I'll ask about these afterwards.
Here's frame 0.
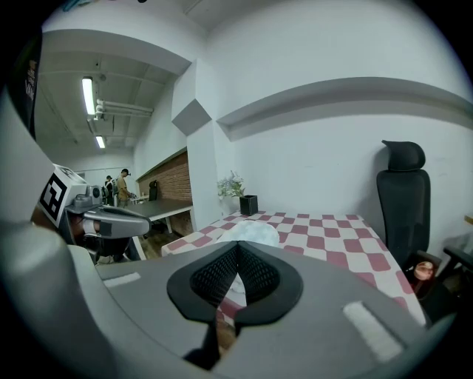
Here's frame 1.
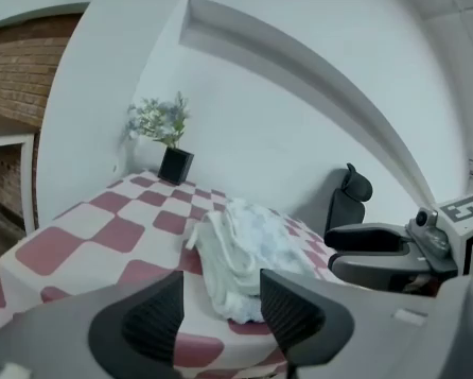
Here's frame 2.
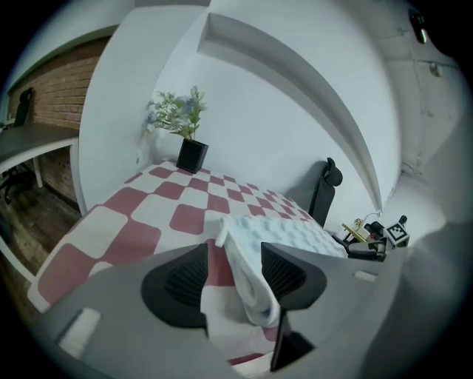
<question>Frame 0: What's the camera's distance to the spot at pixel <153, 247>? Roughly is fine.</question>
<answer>153cm</answer>
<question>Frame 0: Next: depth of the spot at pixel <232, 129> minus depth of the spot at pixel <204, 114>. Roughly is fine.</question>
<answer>14cm</answer>
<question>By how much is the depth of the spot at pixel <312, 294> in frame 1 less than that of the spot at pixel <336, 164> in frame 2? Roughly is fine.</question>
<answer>71cm</answer>
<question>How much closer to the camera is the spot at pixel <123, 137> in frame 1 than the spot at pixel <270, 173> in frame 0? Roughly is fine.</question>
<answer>30cm</answer>
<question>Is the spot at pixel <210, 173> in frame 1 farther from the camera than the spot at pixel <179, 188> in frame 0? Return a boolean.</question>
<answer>False</answer>
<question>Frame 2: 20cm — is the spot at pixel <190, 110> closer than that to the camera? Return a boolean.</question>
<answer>False</answer>
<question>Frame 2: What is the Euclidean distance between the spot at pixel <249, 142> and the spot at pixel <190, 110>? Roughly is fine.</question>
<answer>38cm</answer>
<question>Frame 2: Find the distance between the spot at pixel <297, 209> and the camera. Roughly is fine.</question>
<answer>58cm</answer>
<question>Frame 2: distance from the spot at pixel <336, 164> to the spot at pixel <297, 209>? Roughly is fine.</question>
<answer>67cm</answer>
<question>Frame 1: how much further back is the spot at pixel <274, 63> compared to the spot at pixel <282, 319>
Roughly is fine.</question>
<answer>57cm</answer>
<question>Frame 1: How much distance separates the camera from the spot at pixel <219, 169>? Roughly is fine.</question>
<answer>74cm</answer>
